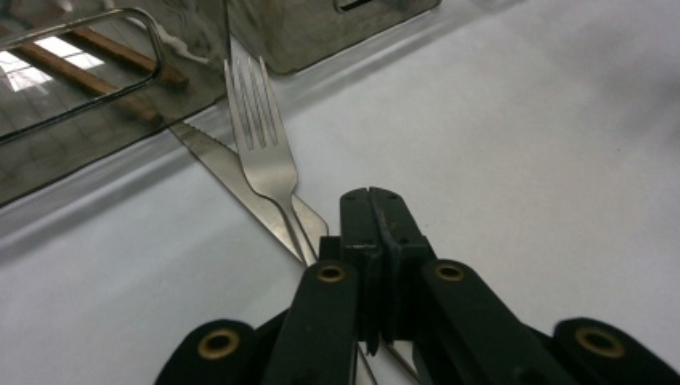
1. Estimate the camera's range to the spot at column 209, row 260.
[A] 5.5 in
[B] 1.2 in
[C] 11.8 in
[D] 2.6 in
A
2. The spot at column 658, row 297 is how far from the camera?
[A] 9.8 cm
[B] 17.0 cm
B
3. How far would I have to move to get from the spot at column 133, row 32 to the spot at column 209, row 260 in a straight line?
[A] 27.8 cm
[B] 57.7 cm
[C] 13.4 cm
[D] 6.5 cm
C
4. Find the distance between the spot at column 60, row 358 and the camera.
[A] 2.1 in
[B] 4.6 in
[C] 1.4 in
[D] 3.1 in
B
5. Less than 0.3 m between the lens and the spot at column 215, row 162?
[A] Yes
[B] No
A
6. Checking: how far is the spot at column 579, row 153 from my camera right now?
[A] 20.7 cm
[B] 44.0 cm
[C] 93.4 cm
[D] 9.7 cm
A
